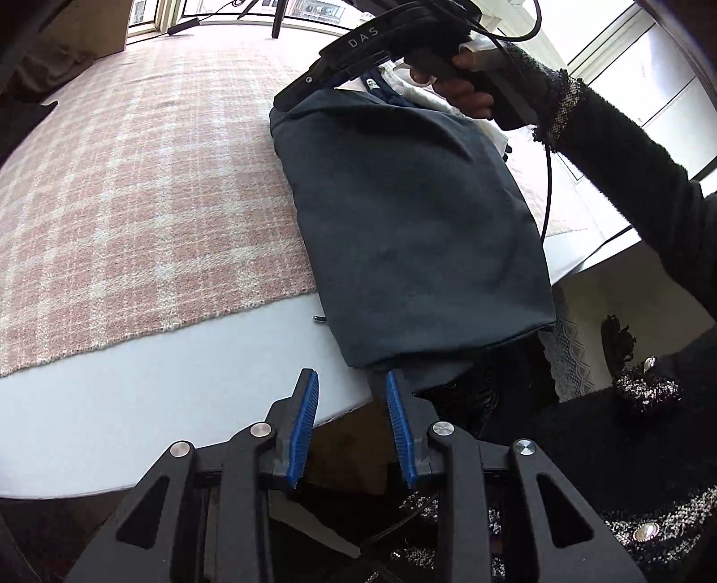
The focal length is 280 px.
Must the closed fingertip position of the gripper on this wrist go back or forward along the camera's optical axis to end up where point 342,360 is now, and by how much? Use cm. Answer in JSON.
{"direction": "forward", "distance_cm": 3.0}

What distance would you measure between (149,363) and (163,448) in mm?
45

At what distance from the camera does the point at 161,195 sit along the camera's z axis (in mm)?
145

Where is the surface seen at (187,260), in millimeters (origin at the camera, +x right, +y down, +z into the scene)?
(-98, -26, 141)

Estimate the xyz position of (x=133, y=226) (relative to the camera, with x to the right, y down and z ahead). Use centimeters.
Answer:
(-14.0, -4.9, 13.0)

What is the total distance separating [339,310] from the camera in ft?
0.524

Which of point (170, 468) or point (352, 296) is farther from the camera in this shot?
point (352, 296)

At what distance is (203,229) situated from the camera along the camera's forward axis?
15.1 centimetres

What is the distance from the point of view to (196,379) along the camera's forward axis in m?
0.122

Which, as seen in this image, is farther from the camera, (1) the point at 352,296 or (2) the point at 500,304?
(2) the point at 500,304

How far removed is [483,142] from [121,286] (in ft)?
1.167

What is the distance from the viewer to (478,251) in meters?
0.206

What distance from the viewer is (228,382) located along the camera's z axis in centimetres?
12.9

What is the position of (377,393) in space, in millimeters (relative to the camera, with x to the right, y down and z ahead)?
(14, 52, 155)

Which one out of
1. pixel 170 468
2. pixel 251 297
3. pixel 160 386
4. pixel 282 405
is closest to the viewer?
pixel 170 468

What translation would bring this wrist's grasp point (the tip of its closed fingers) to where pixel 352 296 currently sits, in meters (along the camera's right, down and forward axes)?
(0.000, -0.039, 0.031)

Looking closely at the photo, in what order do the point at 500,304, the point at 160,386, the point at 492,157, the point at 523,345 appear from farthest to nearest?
the point at 523,345 > the point at 492,157 > the point at 500,304 > the point at 160,386

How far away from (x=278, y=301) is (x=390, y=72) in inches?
15.18

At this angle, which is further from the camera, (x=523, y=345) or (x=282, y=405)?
(x=523, y=345)

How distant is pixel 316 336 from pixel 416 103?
0.371m

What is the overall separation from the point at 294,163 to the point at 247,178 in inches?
1.47

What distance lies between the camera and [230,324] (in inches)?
5.51

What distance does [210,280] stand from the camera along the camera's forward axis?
0.143 metres

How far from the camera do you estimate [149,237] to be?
13.4 cm

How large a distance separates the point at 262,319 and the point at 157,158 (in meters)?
0.158

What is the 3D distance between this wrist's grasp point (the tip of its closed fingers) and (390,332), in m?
0.038

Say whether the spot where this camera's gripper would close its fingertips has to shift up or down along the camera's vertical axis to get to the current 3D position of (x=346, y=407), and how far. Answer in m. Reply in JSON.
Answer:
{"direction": "down", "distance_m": 0.024}
